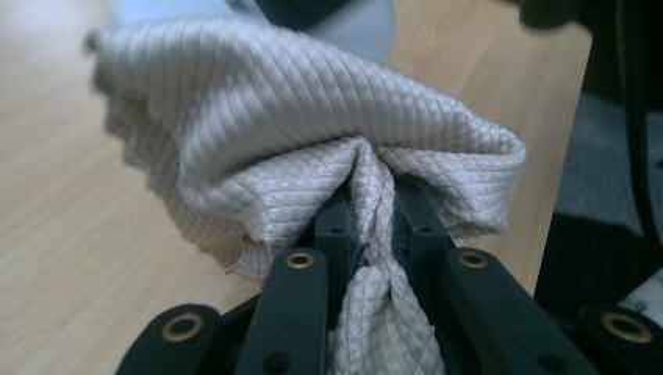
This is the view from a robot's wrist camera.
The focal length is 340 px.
Prompt: For the bunched beige ribbed cloth at x=297, y=133 and the spot at x=515, y=202, which is farther from the camera?
Response: The spot at x=515, y=202 is deeper.

Prompt: Is the camera closer to the spot at x=615, y=167 than to the spot at x=530, y=249? Reply YES or NO.
Response: NO

Prompt: depth of the spot at x=93, y=324
Response: Looks like 155 millimeters.

Prompt: Depth estimate for the spot at x=413, y=66, please.
Response: About 295 millimeters.

Prompt: How far away does the spot at x=138, y=267 sit from the point where this was shot?
Response: Roughly 173 millimeters from the viewpoint.

Prompt: Taking depth into account, what's the distance between the bunched beige ribbed cloth at x=297, y=133 and the spot at x=515, y=202?
Response: Just about 180 millimeters.

Prompt: Estimate the distance between the camera and the spot at x=301, y=238.
Response: I'd say 88 millimeters.

